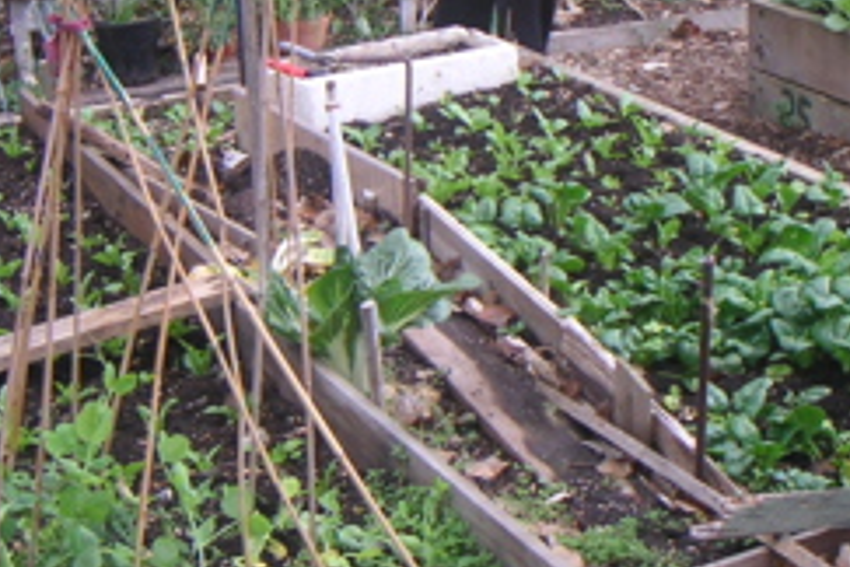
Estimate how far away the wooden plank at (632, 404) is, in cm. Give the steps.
Edges: (617, 359), (648, 440)
Actual size ≈ 15.9 cm
Size in the image = √((648 − 617)² + (440 − 359)²) = 87 px
Focal length ≈ 2000 px
Depth = focal length × actual size ÷ size in the image = 2000 × 15.9 ÷ 87 = 365.5 cm
